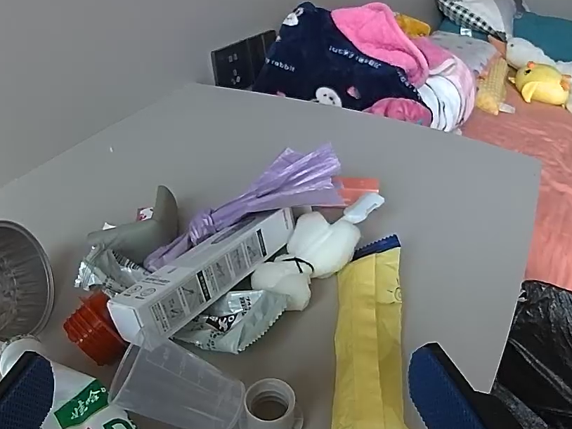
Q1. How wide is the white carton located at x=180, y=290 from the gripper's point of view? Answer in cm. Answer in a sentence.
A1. To grasp the white carton located at x=180, y=290, the gripper must open about 3.2 cm.

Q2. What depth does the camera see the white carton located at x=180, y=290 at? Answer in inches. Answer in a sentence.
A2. Looking through the camera, the white carton located at x=180, y=290 is about 8.8 in away.

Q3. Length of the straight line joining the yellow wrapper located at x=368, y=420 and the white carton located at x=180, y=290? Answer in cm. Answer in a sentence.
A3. The 3D distance between the yellow wrapper located at x=368, y=420 and the white carton located at x=180, y=290 comes to 11.5 cm.

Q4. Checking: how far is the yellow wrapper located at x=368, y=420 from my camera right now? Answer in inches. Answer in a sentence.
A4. From the viewpoint of this photo, the yellow wrapper located at x=368, y=420 is 6.9 in away.

